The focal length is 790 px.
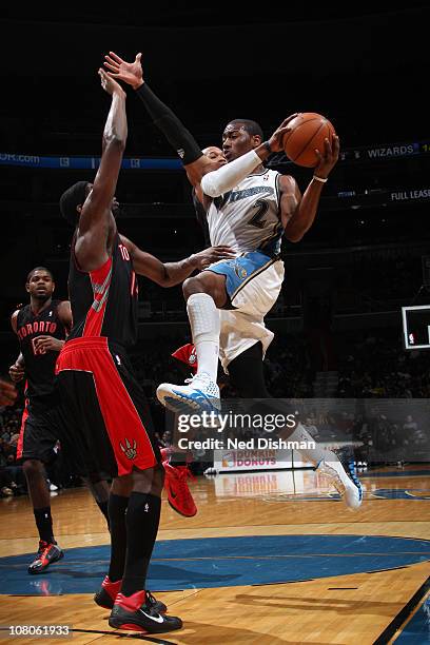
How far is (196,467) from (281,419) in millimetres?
13105

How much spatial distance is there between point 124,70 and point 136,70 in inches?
3.0

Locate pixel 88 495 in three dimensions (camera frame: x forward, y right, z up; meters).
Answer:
(14.04, -2.24, -3.06)

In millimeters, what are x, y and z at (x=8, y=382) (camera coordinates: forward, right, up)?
(3514, -911, -263)

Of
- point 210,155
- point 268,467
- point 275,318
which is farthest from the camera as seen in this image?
point 275,318

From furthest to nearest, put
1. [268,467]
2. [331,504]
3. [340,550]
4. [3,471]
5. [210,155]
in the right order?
[268,467] > [3,471] > [331,504] > [340,550] > [210,155]

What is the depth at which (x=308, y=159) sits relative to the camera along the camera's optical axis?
4297mm

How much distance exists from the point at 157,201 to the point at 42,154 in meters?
5.33

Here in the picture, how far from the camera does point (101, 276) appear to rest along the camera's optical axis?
4211 mm

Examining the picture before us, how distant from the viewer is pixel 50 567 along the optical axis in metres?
6.32

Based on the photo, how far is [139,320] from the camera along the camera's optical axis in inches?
1088

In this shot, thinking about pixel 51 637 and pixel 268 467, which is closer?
pixel 51 637

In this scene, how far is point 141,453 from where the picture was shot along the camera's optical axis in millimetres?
4168

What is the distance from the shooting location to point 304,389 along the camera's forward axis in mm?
23875

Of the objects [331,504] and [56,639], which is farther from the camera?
[331,504]

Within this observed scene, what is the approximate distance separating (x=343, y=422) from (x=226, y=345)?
16578mm

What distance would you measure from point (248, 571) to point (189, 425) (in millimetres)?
1531

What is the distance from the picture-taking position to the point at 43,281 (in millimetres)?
6641

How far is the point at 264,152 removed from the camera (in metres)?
4.19

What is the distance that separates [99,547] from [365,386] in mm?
16910

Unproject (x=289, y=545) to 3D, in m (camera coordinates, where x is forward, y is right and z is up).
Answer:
(6.74, 0.63, -1.89)

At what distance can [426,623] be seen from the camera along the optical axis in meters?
3.86

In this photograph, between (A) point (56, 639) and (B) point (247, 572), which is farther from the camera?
(B) point (247, 572)
